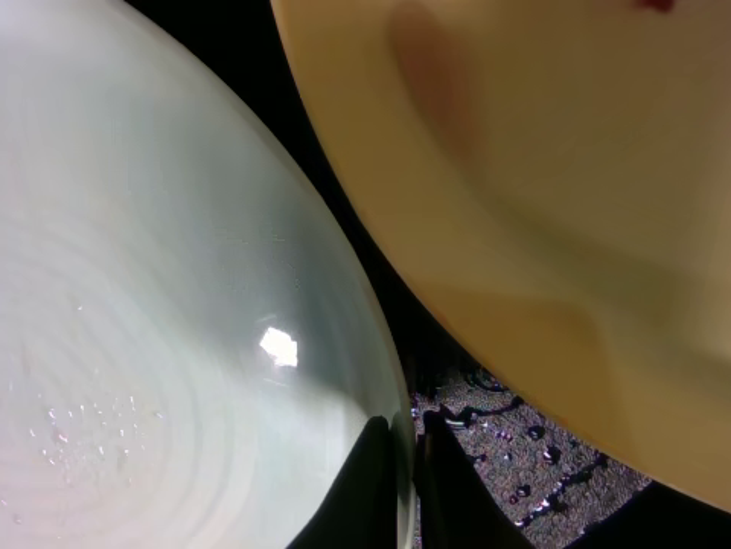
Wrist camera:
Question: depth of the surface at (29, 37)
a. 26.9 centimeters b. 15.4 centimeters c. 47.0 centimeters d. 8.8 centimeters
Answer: d.

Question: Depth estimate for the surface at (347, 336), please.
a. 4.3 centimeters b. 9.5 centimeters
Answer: b.

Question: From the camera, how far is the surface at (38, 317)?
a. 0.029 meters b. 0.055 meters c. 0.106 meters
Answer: c.

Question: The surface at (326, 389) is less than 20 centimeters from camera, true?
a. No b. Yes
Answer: b.

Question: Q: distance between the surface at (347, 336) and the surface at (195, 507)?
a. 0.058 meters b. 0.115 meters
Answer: a.

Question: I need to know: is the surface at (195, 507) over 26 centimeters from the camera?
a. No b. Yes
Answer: a.

